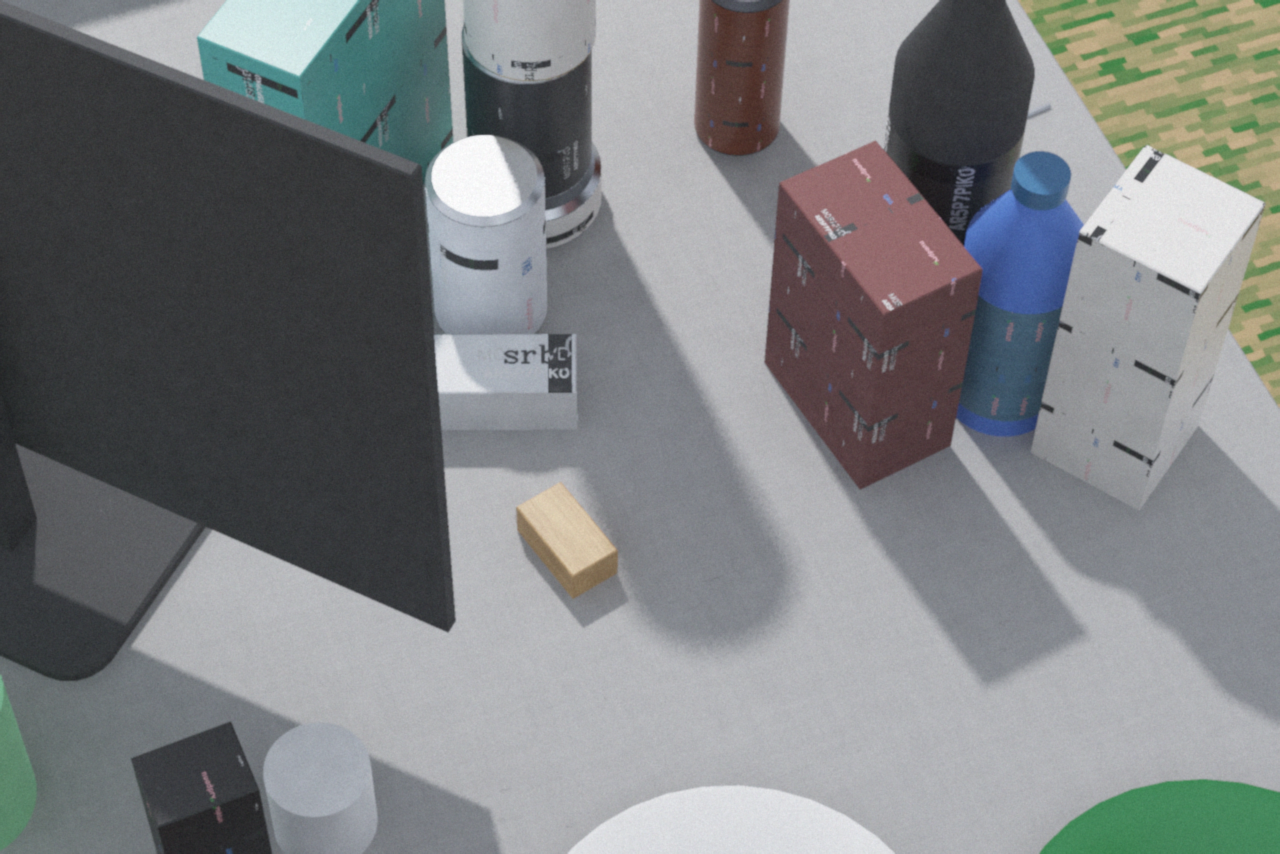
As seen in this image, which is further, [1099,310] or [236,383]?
[1099,310]

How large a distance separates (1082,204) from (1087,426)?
8.20 inches

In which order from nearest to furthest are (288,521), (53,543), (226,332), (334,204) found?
(334,204), (226,332), (288,521), (53,543)

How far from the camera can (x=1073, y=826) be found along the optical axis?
1.445 metres

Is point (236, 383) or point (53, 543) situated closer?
point (236, 383)

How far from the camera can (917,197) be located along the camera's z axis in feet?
4.917

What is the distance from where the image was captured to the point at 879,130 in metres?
1.742

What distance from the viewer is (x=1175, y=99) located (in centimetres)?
268.9

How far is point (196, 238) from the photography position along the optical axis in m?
1.257

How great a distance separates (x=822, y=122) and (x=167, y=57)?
41.3 cm

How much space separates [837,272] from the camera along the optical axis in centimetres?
148.4

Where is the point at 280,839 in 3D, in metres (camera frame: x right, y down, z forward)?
(-0.184, 0.211, 1.439)

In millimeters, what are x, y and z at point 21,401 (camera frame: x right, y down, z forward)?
(-321, -13, 1458)

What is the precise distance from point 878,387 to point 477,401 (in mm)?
232

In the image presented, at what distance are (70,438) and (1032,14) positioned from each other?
1.512 meters

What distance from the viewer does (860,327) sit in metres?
1.487

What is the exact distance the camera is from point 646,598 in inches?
60.68
